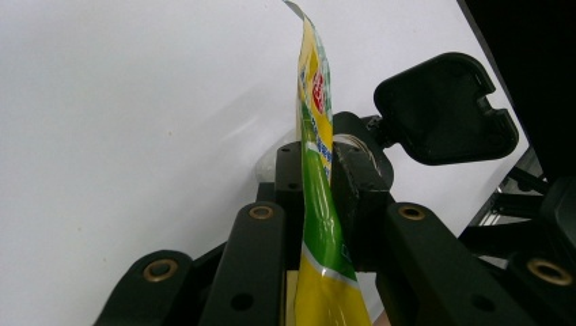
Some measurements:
sensor-to-spot at (420, 173) distance = 35 cm
which farther the spot at (519, 170) or the spot at (169, 41) = The spot at (519, 170)
farther target (the spot at (88, 264), the spot at (340, 285)) = The spot at (88, 264)
the spot at (15, 169) depth from viewpoint = 20 cm
